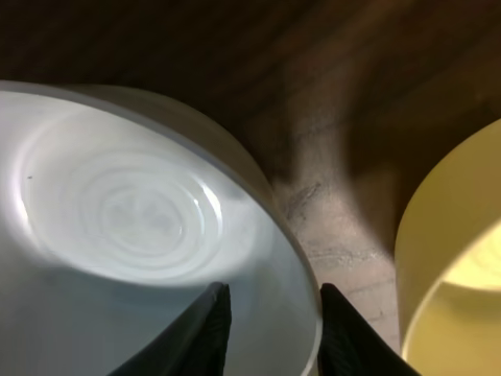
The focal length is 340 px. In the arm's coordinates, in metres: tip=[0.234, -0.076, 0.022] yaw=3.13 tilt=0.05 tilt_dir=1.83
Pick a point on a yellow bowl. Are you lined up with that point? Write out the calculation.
Yellow bowl: at (500, 243)
Where the gripper would land: (268, 245)
Gap right in the picture ≈ 0.085 m
Gap up in the picture ≈ -0.001 m
Picture right, in the arm's axes = (cos(yaw), sin(yaw)) = (cos(3.13), sin(3.13)) = (-1.000, 0.012)
Picture up, in the arm's axes = (-sin(yaw), cos(yaw)) = (-0.012, -1.000)
Move = gap right · picture right + gap up · picture up = 0.085 · (-1.000, 0.012) + (-0.001) · (-0.012, -1.000) = (-0.085, 0.002) m
Goal = tip + move = (0.234, -0.076) + (-0.085, 0.002) = (0.149, -0.074) m
Distance to move = √((-0.085)² + 0.002²) = 0.085 m
Lined up (within 0.02 m)? 0.085 ≥ 0.02, so no
